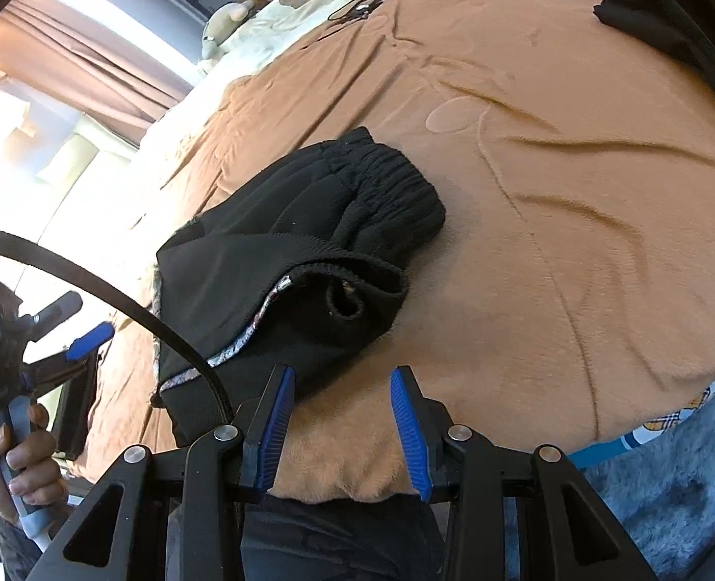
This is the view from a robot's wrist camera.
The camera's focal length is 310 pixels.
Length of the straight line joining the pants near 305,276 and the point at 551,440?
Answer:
It comes to 0.125 m.
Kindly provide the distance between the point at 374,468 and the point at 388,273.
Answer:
Approximately 0.095 m.
